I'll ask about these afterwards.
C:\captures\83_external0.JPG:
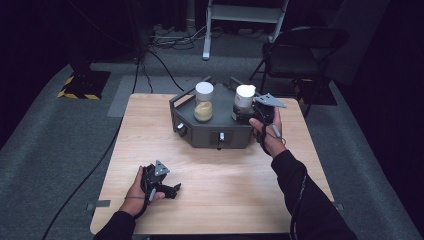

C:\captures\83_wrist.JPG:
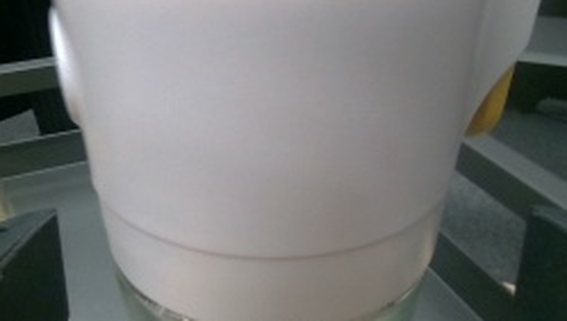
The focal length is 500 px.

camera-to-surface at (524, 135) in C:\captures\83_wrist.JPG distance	7.2 ft
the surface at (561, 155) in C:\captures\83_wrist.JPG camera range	6.7 ft
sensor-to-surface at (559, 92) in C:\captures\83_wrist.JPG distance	7.6 ft
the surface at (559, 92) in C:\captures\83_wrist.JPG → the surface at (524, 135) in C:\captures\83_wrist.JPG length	1.0 ft
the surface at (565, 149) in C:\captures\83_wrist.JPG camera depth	6.9 ft
